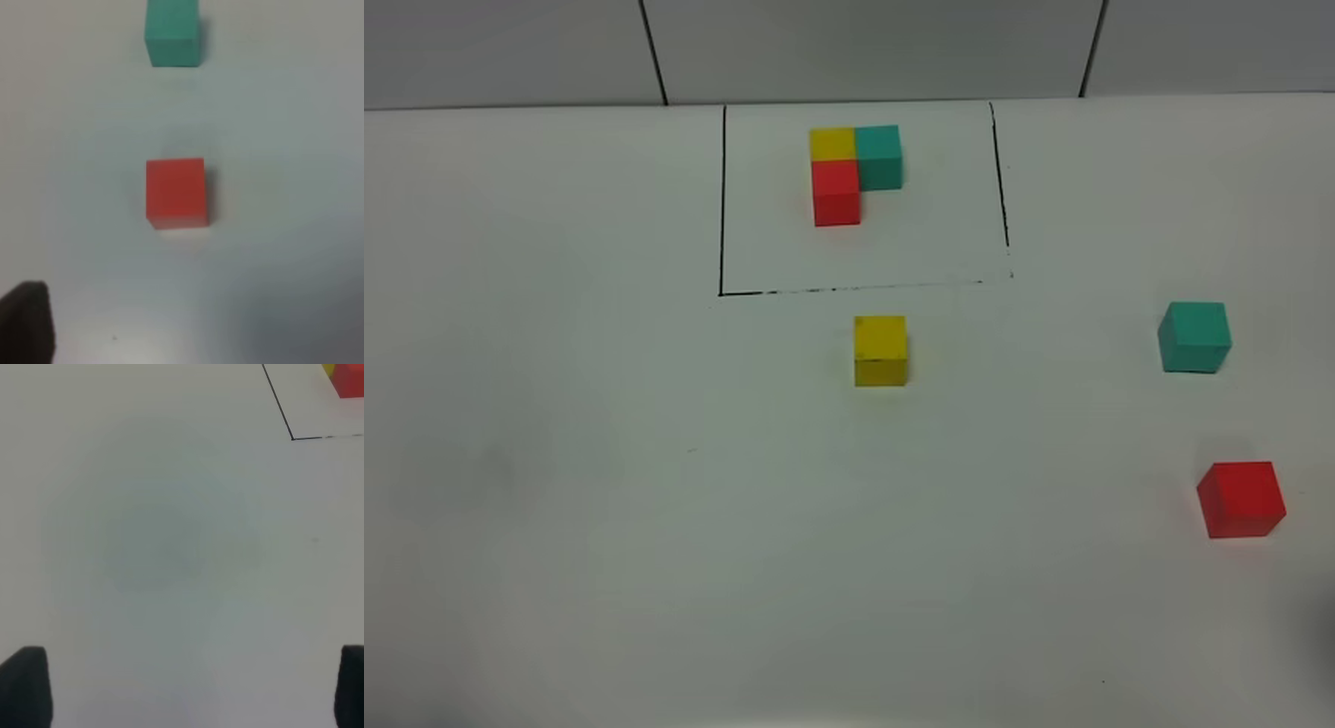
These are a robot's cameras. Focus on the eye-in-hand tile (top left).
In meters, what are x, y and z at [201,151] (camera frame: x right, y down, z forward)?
(0.016, -0.024, 0.358)

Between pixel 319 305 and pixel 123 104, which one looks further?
pixel 123 104

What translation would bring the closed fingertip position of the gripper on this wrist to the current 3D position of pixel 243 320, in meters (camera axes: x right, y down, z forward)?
(0.036, 0.063, 0.190)

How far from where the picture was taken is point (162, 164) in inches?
11.95

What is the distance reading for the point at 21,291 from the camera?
0.360ft

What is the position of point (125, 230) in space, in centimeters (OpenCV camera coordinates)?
(-4.2, 3.6, 34.1)

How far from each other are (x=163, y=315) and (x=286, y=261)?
93 millimetres

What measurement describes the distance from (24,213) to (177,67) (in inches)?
6.71

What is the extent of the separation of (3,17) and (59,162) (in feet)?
0.53

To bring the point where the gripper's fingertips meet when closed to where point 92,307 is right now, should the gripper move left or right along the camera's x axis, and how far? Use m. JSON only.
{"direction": "left", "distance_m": 0.067}

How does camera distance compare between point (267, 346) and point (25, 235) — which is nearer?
point (267, 346)

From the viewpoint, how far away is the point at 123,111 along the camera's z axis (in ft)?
1.24

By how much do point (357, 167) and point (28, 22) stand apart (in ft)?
1.01

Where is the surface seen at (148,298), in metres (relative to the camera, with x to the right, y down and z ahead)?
(-0.023, 0.081, 0.322)

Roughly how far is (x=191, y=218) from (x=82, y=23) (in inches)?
8.55

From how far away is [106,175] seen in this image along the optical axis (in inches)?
14.12

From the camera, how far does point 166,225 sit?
1.061 feet

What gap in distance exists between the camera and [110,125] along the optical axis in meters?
0.38

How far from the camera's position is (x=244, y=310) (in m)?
0.31

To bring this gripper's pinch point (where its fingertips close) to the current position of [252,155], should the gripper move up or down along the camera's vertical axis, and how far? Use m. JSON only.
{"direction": "up", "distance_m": 0.051}

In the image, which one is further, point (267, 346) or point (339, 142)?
point (339, 142)

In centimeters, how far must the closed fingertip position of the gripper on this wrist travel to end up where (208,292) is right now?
20.5

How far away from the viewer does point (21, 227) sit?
34.9 cm

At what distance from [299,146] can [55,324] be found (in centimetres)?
21.9

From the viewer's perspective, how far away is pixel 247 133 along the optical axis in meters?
0.36
